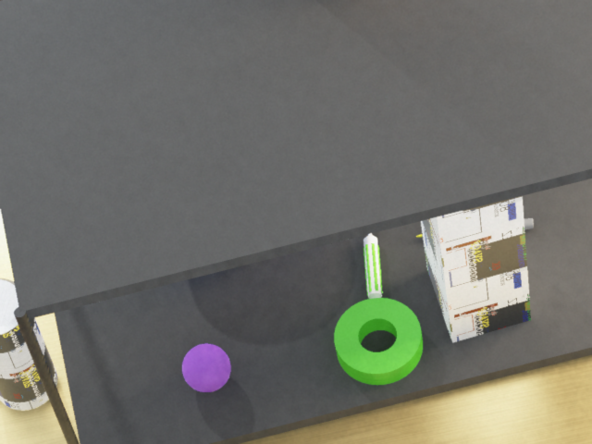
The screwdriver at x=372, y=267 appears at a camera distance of 2.12 m.
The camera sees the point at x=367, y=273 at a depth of 2.11 m.
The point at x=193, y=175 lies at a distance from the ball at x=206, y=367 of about 0.23 m.
